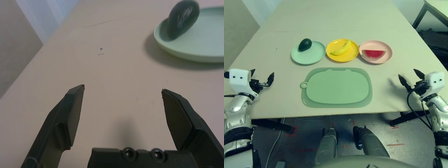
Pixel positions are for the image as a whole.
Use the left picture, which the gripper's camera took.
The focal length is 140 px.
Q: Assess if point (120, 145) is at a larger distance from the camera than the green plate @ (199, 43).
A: No.
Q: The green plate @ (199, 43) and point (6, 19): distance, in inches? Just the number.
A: 21.8
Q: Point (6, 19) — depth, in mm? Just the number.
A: 445
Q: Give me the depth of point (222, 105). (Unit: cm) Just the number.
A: 15.0
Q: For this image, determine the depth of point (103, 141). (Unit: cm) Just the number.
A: 16.0
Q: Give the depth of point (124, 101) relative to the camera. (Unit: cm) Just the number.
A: 19.4
